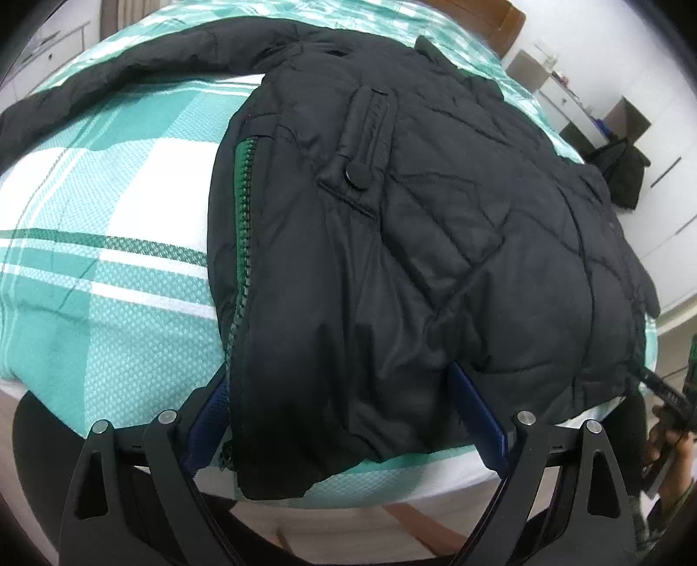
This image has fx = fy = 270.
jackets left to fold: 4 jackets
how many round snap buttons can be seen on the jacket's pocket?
there's one round snap button on the pocket.
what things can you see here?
black quilted jacket, checked bedding, gripper jaws, white drawers
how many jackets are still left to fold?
there are 4 jackets left to fold.
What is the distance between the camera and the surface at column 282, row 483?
Approx. 8.0 cm
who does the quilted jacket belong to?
can't tell from the photo
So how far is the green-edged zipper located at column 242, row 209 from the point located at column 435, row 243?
Approx. 7.8 cm
